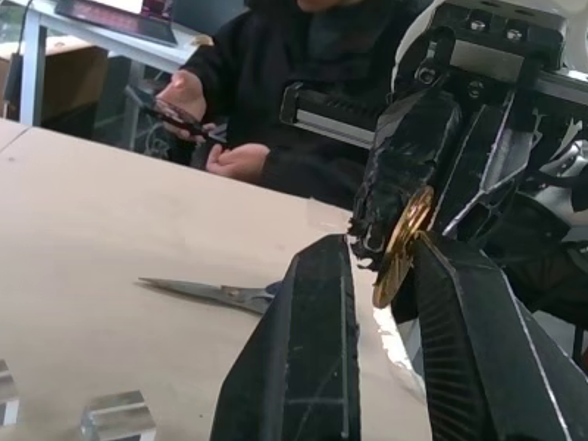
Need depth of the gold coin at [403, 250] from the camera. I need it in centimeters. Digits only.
10.1
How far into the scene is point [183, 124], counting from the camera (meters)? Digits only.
0.923
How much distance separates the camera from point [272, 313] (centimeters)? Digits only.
7.6
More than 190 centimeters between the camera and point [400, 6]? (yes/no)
no
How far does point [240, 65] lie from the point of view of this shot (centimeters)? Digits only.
103.9
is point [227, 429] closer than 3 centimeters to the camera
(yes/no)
no
